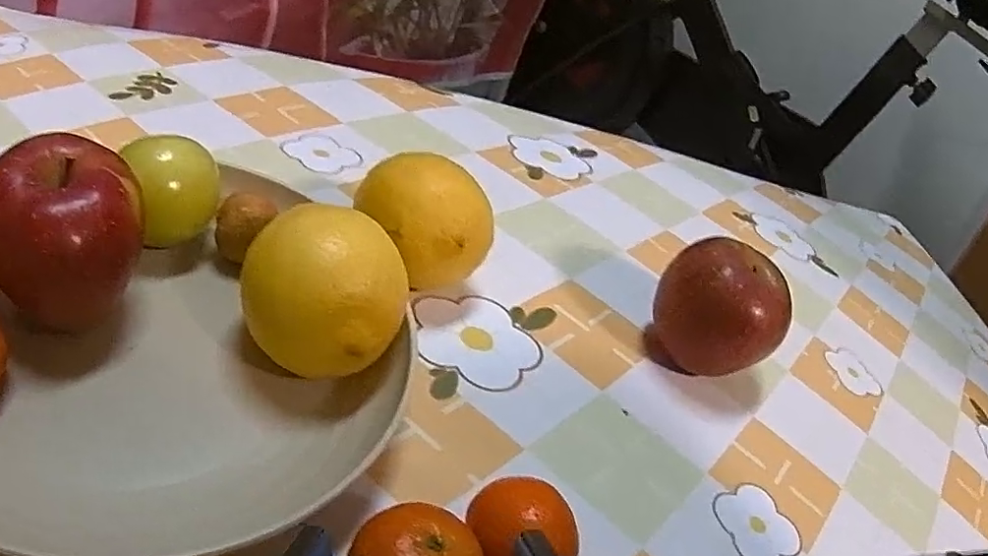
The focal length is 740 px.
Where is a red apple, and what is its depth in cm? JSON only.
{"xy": [58, 211], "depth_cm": 20.4}
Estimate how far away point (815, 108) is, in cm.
129.8
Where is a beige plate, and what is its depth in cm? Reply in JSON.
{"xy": [145, 442], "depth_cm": 21.8}
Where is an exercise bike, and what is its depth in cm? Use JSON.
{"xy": [599, 64], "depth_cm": 133.2}
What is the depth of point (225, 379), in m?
0.24
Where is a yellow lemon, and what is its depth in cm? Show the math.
Position in the image: (325, 290)
Edge pixels: (324, 205), (324, 377)
Span in the image = 377 - 205 = 172 px
Actual span ≈ 5.6 cm
Depth = focal length * actual span / span in the image = 740 * 5.6 / 172 = 24.1 cm
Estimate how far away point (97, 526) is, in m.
0.19
